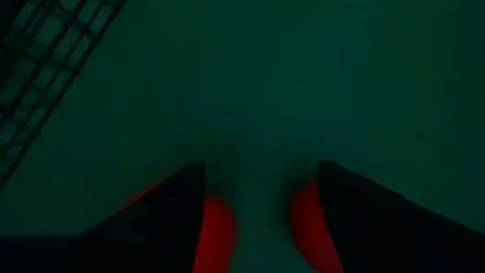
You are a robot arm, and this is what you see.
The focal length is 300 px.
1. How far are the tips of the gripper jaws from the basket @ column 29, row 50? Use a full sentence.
From the fingertips, the distance to the basket comes to 22cm.
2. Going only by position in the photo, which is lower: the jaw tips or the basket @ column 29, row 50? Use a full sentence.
In the photo, the jaw tips appear lower than the basket @ column 29, row 50.
